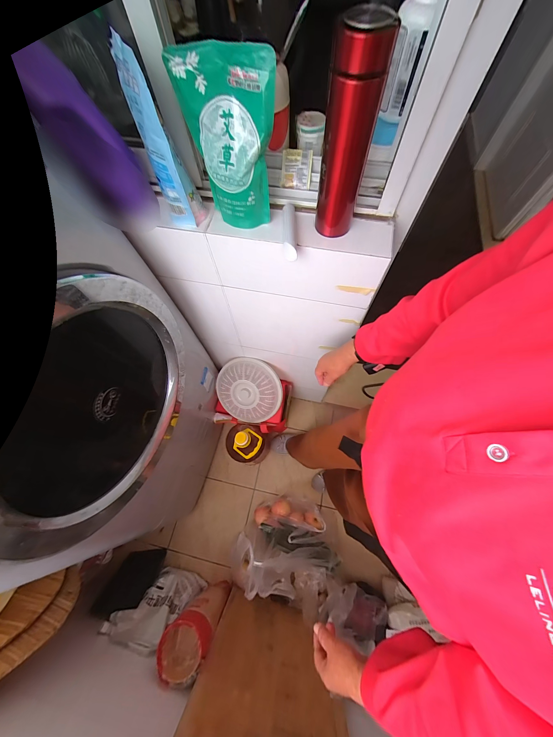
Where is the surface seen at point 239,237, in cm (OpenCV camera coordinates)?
(-6.6, -23.7, 46.1)

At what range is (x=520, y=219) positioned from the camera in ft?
4.402

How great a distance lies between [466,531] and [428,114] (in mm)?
510

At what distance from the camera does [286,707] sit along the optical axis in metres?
0.610

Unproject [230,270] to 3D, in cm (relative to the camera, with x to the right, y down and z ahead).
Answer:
(-9.8, -21.0, 54.6)

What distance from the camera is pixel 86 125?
358mm

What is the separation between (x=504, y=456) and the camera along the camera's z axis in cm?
16.6

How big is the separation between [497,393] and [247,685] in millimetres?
925

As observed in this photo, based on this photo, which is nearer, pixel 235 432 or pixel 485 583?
pixel 485 583

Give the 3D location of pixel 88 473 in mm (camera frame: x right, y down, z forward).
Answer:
(-707, 392, 955)

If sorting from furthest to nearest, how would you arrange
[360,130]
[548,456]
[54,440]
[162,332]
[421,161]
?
[54,440] > [162,332] > [421,161] > [360,130] > [548,456]

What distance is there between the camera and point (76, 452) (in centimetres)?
95.8

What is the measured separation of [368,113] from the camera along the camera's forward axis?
31.3cm

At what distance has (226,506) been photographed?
1.128 m

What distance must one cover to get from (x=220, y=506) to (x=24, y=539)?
0.866 m

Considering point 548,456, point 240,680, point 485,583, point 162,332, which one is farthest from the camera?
point 240,680

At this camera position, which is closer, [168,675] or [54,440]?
[168,675]

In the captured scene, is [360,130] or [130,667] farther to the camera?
[130,667]

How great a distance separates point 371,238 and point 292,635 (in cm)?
113.5

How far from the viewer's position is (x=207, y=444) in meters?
1.154

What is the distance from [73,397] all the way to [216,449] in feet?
2.004

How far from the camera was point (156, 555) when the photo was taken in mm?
1146

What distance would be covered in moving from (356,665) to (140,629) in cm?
79.8
